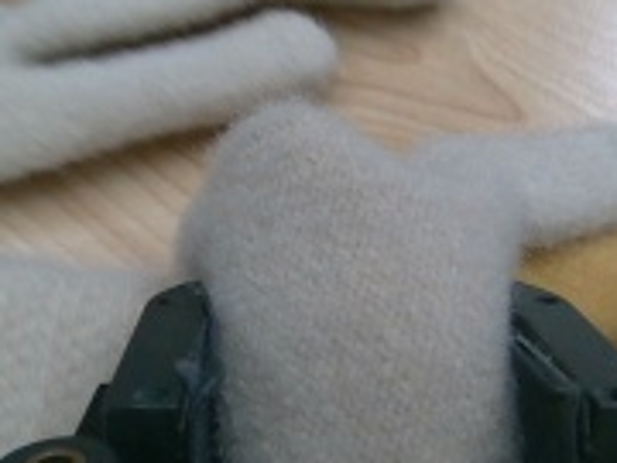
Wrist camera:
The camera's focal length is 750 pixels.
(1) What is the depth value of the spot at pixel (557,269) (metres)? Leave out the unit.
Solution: 0.120
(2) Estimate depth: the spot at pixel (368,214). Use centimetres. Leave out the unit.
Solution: 9.4
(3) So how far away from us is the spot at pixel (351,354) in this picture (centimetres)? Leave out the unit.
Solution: 8.6
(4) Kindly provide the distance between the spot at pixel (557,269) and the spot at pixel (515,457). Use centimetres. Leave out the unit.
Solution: 4.4
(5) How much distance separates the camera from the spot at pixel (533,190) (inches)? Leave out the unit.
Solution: 4.8
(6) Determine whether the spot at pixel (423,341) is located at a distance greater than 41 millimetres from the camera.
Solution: yes
